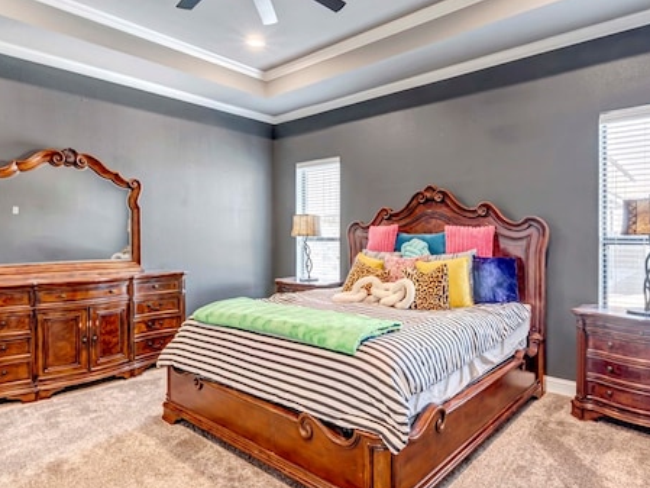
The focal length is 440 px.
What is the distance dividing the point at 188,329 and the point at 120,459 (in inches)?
31.7

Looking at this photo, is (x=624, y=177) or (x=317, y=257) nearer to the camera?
(x=624, y=177)

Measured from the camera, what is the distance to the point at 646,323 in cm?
253

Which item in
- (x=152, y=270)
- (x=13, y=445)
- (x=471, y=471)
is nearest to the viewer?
(x=471, y=471)

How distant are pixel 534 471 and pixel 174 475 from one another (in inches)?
74.9

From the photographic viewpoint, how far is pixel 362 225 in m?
4.74

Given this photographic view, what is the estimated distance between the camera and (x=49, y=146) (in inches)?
165

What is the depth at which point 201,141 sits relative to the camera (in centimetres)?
521

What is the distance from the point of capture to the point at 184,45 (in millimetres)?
4291

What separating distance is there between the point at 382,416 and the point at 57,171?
3784 millimetres

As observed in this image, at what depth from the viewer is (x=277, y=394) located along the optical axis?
227cm

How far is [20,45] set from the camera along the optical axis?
381 centimetres

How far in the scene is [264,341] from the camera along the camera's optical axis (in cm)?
245

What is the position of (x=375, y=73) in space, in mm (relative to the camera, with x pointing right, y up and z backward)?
(501, 1634, -4202)

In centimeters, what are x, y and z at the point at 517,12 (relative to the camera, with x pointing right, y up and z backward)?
(137, 164, -300)

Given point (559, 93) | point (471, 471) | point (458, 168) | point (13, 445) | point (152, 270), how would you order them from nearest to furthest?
point (471, 471)
point (13, 445)
point (559, 93)
point (458, 168)
point (152, 270)

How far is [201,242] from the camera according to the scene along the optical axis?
205 inches

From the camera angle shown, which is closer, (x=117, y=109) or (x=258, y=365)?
(x=258, y=365)

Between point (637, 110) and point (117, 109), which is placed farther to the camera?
point (117, 109)

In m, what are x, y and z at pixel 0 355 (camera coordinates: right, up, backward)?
(-2.37, -0.83, -3.50)

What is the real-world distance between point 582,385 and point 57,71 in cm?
502

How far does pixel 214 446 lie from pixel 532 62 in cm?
371

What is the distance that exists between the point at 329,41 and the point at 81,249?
118 inches
